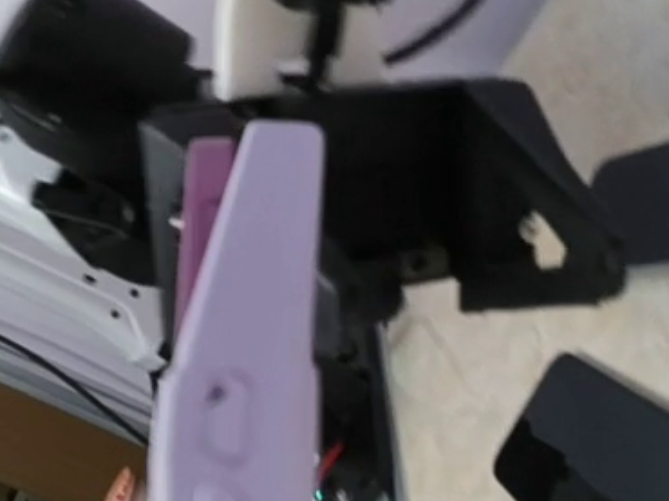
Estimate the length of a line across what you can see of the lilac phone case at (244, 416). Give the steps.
Physical span ≈ 1.3 cm
Edge pixels: (156, 416), (317, 416)
Apparent span = 317 - 156 = 161 px
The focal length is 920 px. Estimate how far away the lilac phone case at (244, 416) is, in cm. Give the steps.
Distance from the camera = focal length * physical span / apparent span = 920 * 1.3 / 161 = 7.4 cm
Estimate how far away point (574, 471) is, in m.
0.38
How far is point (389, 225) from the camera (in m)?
0.27
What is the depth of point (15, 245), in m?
0.55
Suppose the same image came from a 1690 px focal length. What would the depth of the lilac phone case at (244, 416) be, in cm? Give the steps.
Distance from the camera = focal length * physical span / apparent span = 1690 * 1.3 / 161 = 13.6 cm
